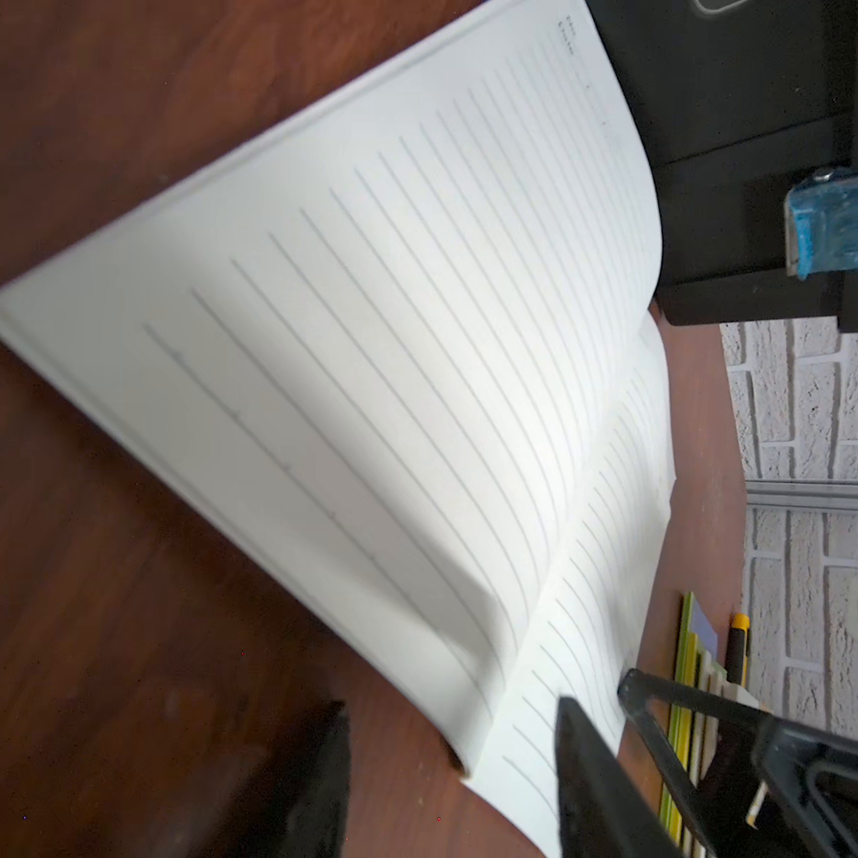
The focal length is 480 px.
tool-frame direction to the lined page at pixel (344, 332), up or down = up
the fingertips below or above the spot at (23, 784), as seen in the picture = above
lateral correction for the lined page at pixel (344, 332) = left
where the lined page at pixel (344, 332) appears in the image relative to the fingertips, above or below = above
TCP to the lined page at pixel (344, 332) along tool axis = 2.7 cm
